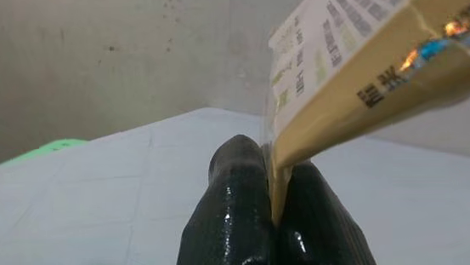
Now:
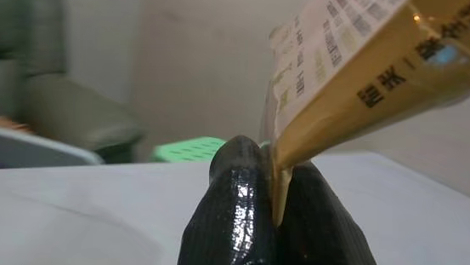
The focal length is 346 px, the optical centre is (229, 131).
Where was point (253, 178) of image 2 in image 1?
on the gripper
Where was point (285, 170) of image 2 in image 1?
on the gripper
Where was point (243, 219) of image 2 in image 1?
moved
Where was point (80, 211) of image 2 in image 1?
out of view
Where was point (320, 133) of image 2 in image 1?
on the gripper
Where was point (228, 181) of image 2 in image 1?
on the gripper
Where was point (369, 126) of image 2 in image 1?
on the gripper
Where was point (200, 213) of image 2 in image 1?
on the gripper
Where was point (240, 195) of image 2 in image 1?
moved
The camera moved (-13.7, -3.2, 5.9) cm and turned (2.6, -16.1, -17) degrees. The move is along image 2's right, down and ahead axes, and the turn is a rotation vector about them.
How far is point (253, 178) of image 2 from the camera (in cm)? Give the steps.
Same point in image 1: it moves with the camera, so can't triangulate
Depth ≈ 6.8 cm
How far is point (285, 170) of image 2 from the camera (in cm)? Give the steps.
Same point in image 1: it moves with the camera, so can't triangulate
Depth ≈ 6.6 cm
